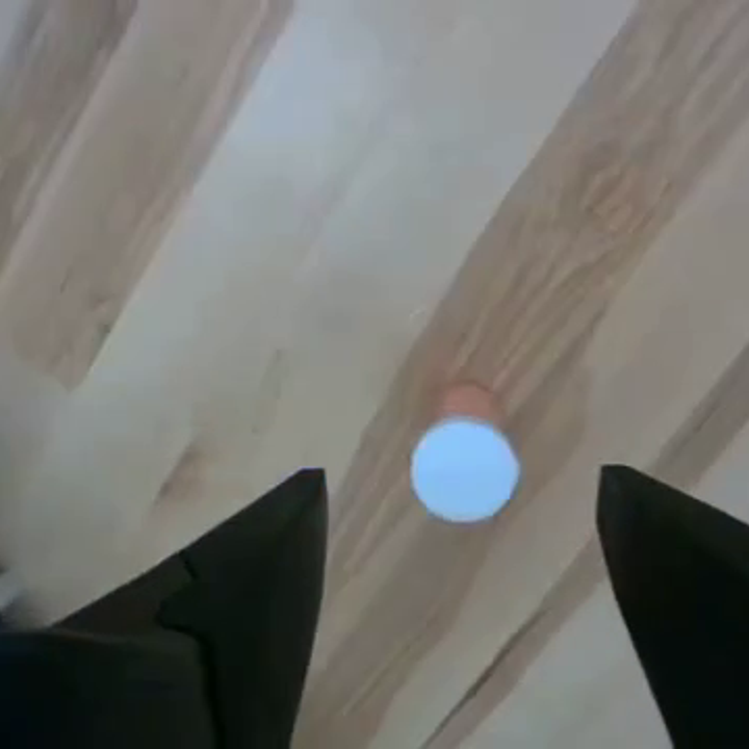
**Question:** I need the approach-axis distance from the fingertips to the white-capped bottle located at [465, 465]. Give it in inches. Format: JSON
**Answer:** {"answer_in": 2.1}

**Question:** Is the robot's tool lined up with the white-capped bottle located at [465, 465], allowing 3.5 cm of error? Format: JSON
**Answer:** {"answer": true}

